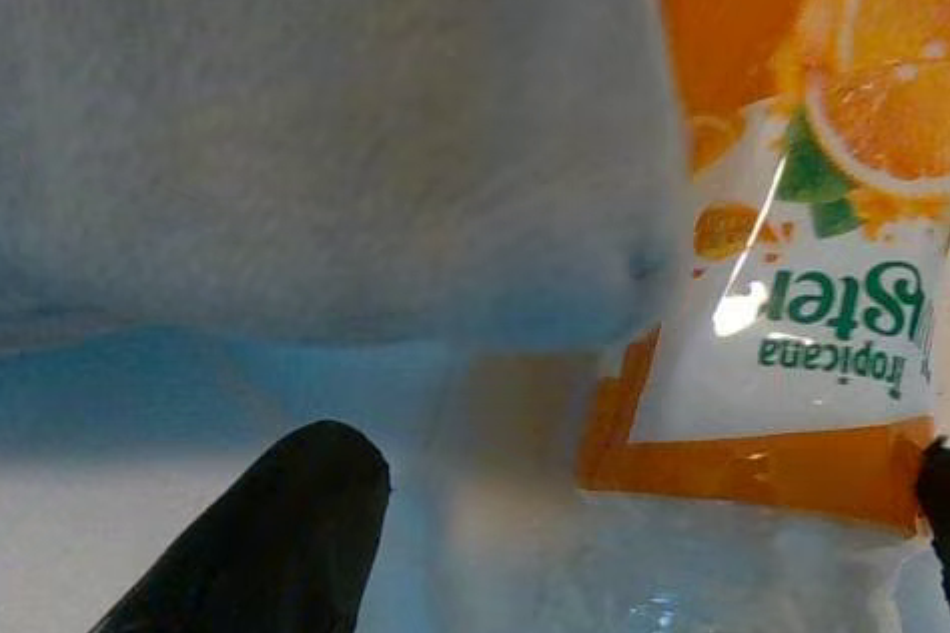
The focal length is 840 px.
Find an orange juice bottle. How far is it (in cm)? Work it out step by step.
Location: (760, 433)
Endpoints: (613, 373), (933, 426)
Size in the image = sqrt((933 - 613)^2 + (426 - 373)^2) = 324 px
True size: about 4.1 cm
Depth = focal length * true size / size in the image = 840 * 4.1 / 324 = 10.6 cm
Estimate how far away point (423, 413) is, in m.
0.129
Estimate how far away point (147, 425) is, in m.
0.122
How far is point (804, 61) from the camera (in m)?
0.097
